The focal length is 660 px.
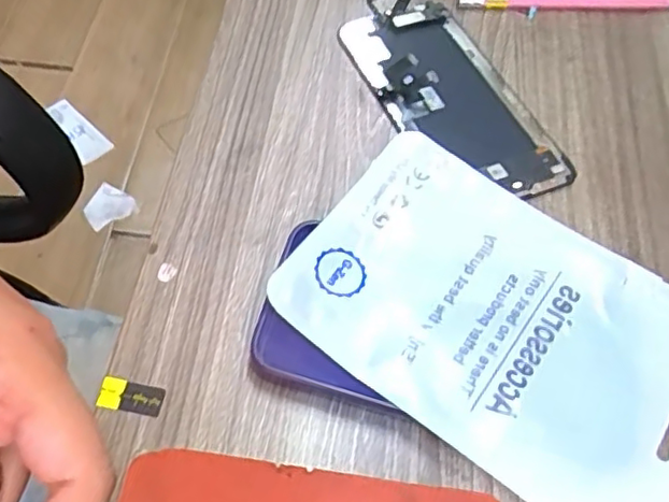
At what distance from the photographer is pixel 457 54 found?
0.36m

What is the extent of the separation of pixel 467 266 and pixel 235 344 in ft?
0.33

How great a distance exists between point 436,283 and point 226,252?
91 mm

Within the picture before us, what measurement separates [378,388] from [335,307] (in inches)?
1.40

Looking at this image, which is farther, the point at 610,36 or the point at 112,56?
the point at 112,56

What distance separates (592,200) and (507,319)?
8.9 centimetres

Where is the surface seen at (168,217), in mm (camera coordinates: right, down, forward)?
(-76, -15, 297)

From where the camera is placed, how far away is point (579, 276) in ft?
0.91

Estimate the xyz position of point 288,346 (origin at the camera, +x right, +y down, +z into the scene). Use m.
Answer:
(-0.018, 0.036, 0.251)

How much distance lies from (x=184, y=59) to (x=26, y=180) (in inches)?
37.72

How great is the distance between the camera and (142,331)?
264 mm

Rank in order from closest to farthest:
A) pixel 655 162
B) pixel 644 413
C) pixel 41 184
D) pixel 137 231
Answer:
pixel 644 413 → pixel 655 162 → pixel 41 184 → pixel 137 231

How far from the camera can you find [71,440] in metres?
0.19

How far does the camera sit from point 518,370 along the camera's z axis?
25.8cm

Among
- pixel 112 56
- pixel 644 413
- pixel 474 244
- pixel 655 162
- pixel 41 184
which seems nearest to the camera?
pixel 644 413

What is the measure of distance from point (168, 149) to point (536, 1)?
93.7 cm

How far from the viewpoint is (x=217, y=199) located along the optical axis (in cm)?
30.4

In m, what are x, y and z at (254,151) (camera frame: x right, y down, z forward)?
(-0.039, -0.049, 0.321)

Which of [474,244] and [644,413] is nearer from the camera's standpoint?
[644,413]

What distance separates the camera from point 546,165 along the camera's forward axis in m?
0.33

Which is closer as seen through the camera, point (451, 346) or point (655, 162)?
point (451, 346)

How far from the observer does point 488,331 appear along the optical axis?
0.868 ft

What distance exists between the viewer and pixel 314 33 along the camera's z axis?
1.209 ft
